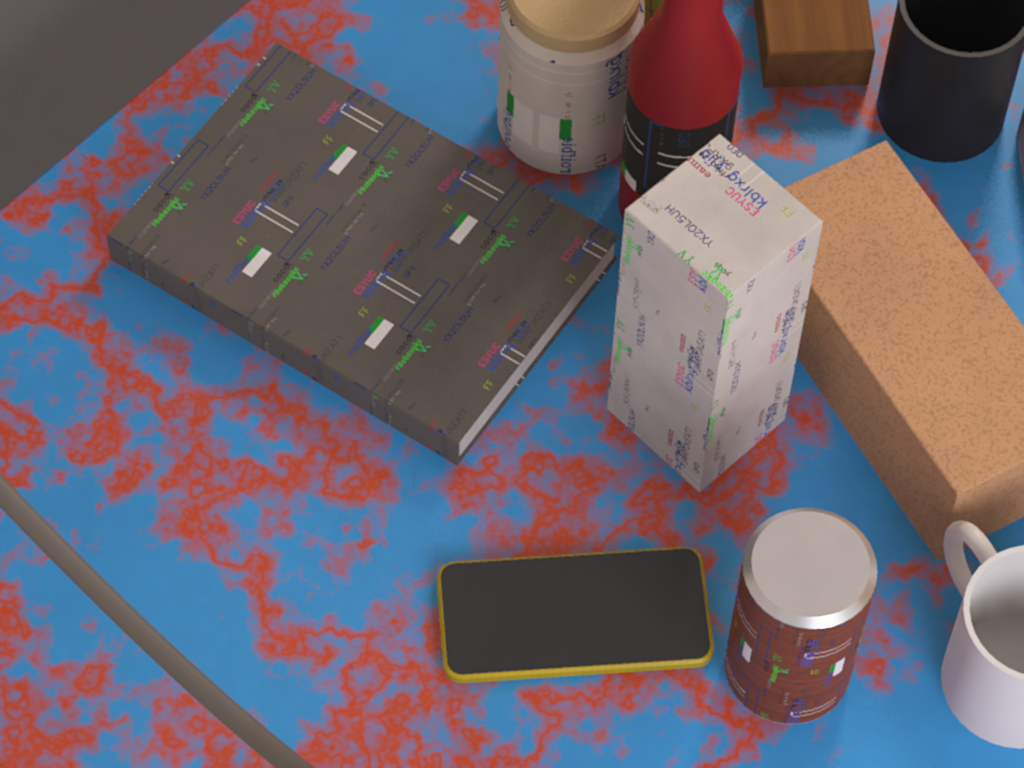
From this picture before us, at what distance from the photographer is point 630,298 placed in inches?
61.63

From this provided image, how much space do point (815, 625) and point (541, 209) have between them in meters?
0.342

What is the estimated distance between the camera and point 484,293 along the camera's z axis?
1.685m

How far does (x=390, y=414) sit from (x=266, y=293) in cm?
9.9

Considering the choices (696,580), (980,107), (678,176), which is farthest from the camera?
(980,107)

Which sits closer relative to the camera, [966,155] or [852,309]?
[852,309]

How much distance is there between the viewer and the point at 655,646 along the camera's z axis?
5.238ft

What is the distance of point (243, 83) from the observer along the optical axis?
1.753 m

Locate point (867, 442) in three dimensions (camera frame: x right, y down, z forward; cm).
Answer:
(19.2, 3.2, 165.3)

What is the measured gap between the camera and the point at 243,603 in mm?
1614

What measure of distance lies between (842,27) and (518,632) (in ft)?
1.377

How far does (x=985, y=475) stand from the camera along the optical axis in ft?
5.166

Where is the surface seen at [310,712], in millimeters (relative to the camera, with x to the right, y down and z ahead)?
(-104, 170, 1583)

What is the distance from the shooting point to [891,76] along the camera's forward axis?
5.691 ft

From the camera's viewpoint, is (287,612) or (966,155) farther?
(966,155)

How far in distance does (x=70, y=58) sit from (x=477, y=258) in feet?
1.202

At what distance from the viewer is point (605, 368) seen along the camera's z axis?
1.690m
